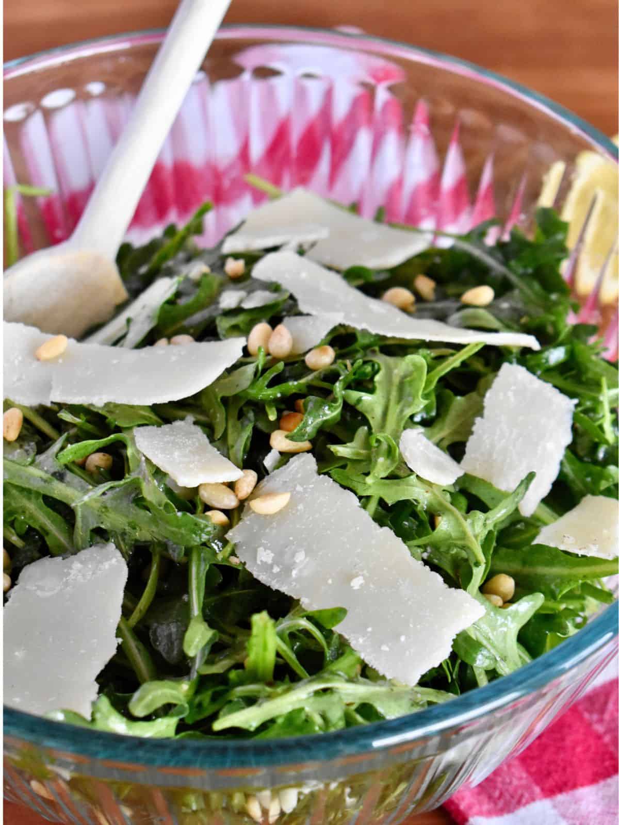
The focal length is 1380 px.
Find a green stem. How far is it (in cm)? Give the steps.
Pixel: (147, 591)
Edges: (134, 626), (158, 548)
Size in the image = √((158 − 134)² + (626 − 548)²) = 82 px
Physical size ≈ 2.4 cm
Depth = focal length × physical size ÷ size in the image = 1380 × 2.4 ÷ 82 = 40.4 cm
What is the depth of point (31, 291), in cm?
51.5
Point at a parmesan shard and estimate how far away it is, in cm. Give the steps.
Pixel: (365, 309)
Edges: (254, 269), (536, 348)
Size in the image = √((536 − 254)² + (348 − 269)²) = 293 px
Physical size ≈ 9.9 cm
Depth = focal length × physical size ÷ size in the image = 1380 × 9.9 ÷ 293 = 46.6 cm
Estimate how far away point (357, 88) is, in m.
0.586
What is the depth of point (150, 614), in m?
0.414
